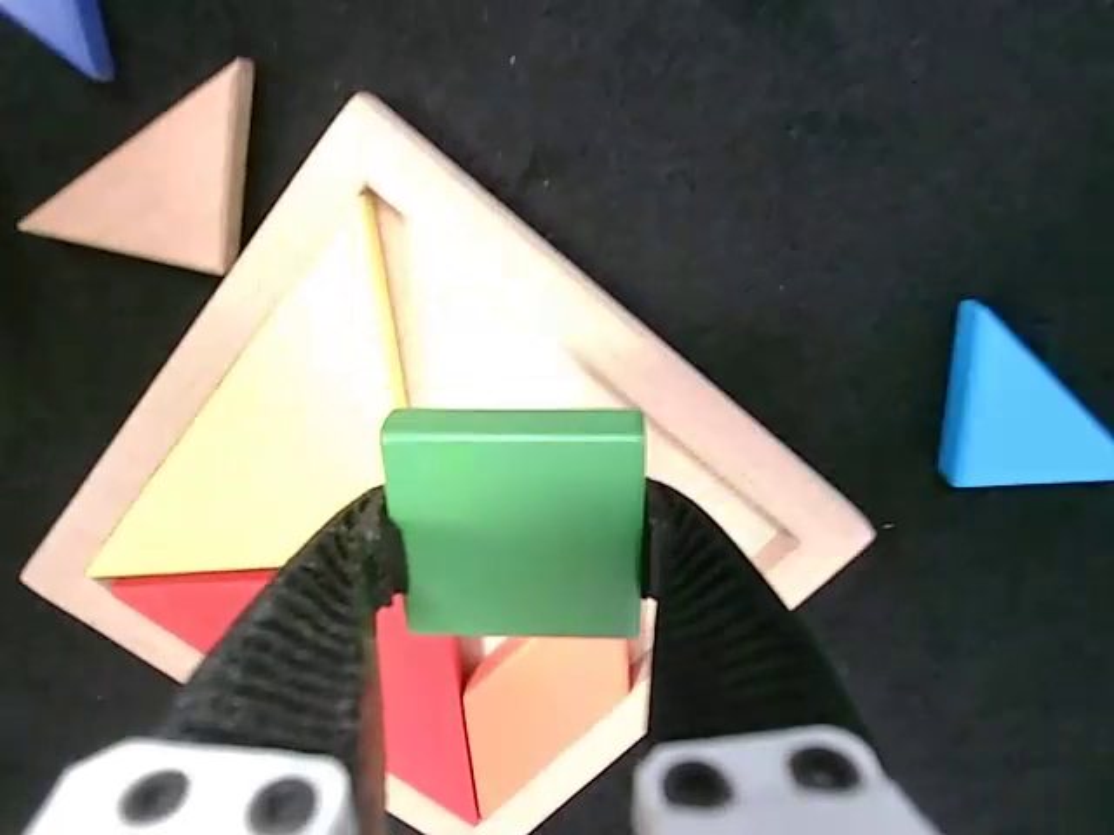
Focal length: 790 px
[INFO] the green square width (real): 37 mm
